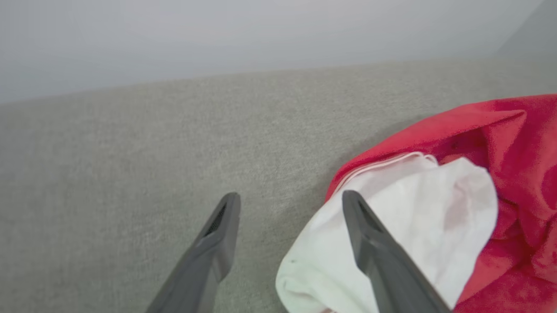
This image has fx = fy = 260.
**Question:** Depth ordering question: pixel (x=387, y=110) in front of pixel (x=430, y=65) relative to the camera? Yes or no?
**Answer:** yes

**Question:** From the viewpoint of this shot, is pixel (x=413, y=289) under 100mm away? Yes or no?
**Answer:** yes

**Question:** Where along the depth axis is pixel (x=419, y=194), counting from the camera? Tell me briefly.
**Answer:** Roughly 154mm from the viewpoint.

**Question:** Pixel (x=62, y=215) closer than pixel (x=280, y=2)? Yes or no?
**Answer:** yes

